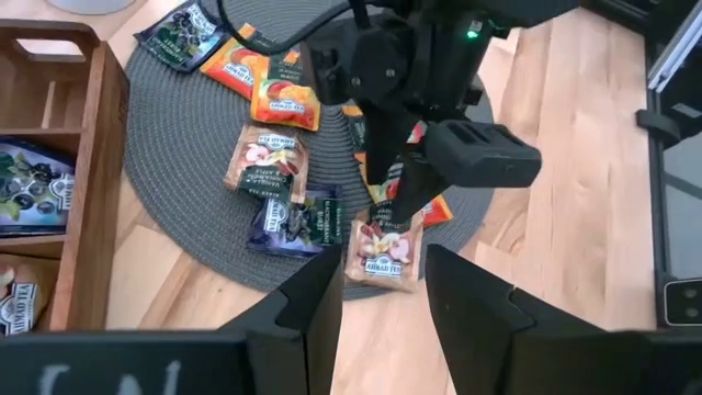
the dark sachet at (26, 192) L-R distance from jaws (inches) ... left 8.8
remaining stroke from the jaw tips to the dark sachet at (26, 192) (inches) ... 4.7
